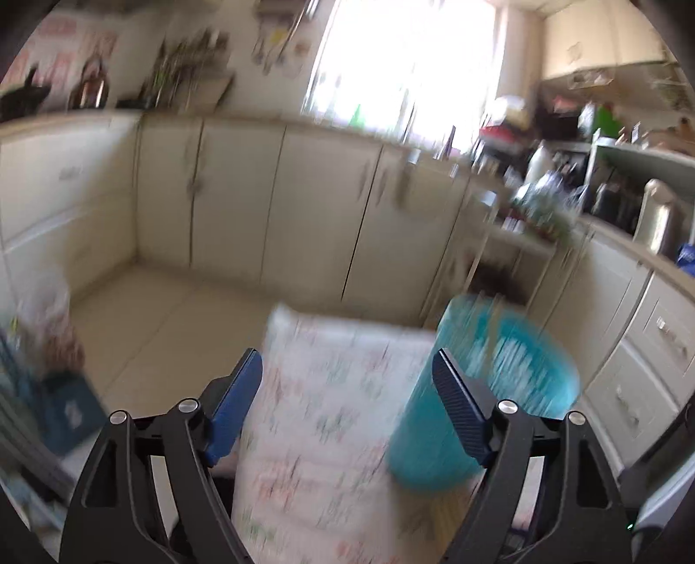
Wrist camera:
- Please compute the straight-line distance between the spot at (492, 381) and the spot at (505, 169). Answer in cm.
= 129.3
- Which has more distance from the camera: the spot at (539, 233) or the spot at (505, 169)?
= spot at (505, 169)
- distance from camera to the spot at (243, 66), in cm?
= 110.4
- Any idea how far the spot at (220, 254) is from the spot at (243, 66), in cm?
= 116.2
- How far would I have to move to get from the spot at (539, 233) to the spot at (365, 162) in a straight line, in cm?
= 68.7
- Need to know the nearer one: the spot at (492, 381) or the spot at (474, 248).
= spot at (492, 381)
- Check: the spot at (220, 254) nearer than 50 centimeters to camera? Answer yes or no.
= No
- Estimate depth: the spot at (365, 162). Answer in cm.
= 91.9
